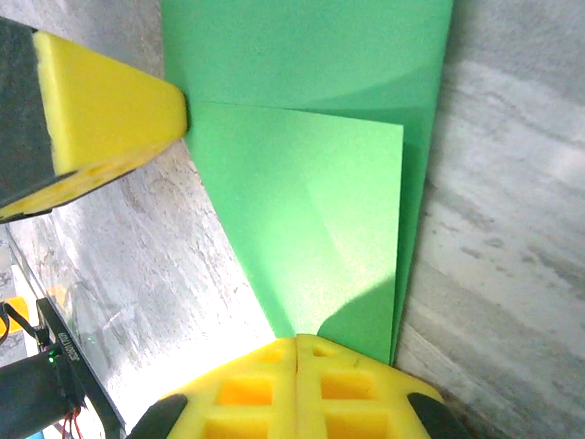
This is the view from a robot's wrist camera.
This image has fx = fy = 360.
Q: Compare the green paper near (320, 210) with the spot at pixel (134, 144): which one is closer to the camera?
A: The green paper near (320, 210)
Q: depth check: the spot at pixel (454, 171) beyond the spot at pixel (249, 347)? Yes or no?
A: No
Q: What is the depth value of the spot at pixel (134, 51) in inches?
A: 5.3 inches
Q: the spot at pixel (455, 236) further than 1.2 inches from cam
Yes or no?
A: Yes
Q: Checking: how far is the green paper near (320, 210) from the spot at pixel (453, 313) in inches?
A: 1.3 inches
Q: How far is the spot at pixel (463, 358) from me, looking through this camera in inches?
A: 2.6 inches
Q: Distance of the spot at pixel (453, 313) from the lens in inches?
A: 2.6 inches
